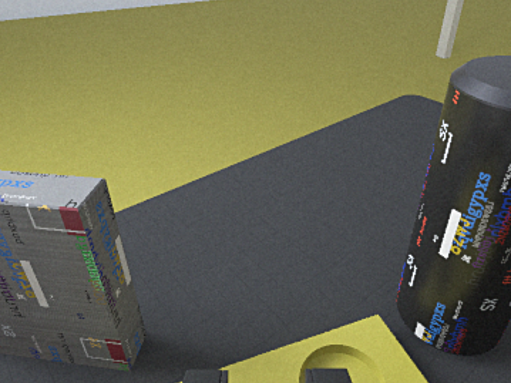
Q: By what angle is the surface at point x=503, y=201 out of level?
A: around 90 deg
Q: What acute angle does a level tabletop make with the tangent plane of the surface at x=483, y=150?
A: around 90 deg
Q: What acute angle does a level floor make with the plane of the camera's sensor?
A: around 55 deg
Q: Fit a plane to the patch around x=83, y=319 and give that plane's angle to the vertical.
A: around 0 deg
